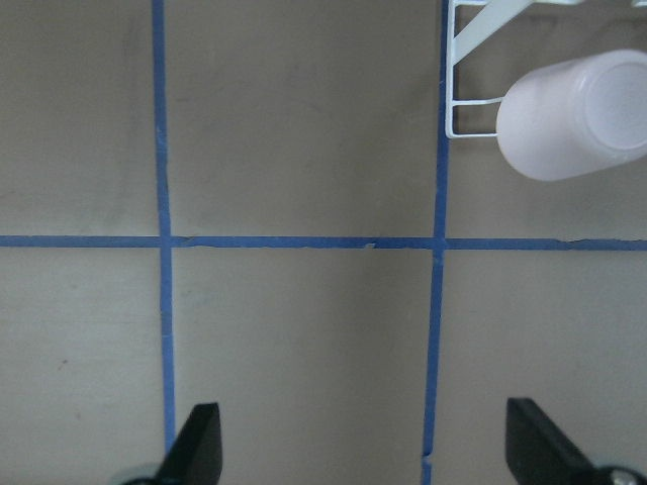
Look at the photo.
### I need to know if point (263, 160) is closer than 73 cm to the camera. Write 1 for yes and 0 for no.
1

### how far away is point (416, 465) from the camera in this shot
roughly 43.9 cm

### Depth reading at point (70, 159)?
roughly 39.9 cm

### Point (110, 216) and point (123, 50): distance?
roughly 13.9 cm

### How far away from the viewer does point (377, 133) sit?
roughly 39.7 cm

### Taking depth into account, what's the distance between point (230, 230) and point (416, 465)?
roughly 27.6 cm

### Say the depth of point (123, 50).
roughly 38.7 cm

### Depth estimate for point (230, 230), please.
roughly 40.8 cm

